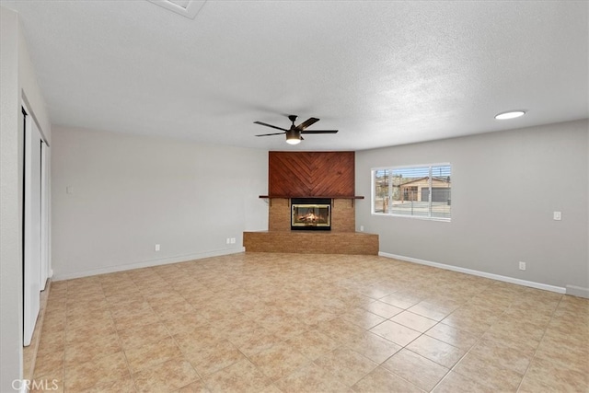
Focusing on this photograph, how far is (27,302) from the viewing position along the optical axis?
227 centimetres

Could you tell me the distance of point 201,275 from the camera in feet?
14.7

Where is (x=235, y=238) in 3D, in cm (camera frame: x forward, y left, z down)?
(617, 142, 101)

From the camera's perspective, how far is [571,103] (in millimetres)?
2986

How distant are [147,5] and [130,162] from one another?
13.3 ft

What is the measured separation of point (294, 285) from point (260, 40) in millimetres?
3347

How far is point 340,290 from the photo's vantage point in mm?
3848

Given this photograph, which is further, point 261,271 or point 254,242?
point 254,242

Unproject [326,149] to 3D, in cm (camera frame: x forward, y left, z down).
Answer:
(627, -77, -114)

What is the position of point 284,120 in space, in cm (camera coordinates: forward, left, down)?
(380, 14, -112)

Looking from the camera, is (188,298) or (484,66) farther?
(188,298)

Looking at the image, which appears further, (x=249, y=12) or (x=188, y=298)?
(x=188, y=298)

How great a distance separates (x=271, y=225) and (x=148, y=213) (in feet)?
9.27

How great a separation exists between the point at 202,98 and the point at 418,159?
172 inches

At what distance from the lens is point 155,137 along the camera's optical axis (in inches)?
199

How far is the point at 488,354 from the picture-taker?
2.31m

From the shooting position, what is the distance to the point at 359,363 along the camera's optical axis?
219cm

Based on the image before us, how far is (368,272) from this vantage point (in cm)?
471

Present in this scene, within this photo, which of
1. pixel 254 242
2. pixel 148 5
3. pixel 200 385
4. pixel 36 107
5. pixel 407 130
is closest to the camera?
pixel 148 5

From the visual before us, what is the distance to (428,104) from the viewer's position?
3.04 metres

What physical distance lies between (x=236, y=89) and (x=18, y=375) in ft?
8.84

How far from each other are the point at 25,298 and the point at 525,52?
14.9ft

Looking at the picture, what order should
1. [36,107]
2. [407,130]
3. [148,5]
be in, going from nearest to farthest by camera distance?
[148,5], [36,107], [407,130]
